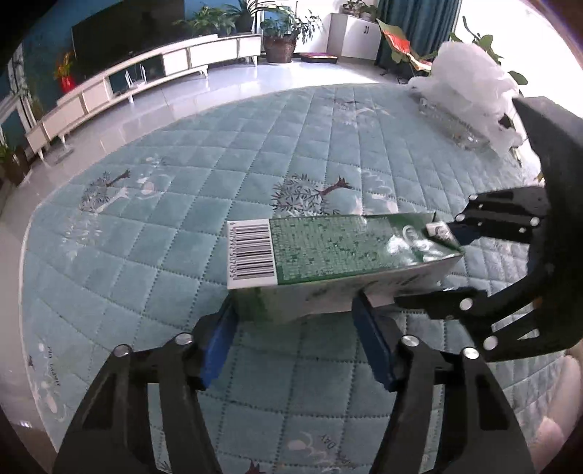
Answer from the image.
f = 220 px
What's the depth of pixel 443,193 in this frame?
roughly 22.4 centimetres
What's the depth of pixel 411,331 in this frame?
roughly 13.7 centimetres
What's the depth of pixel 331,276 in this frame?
roughly 9.4 centimetres
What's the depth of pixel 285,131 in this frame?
roughly 25.8 centimetres
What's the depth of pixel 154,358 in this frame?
roughly 6.4 centimetres
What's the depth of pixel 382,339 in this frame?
roughly 7.9 centimetres
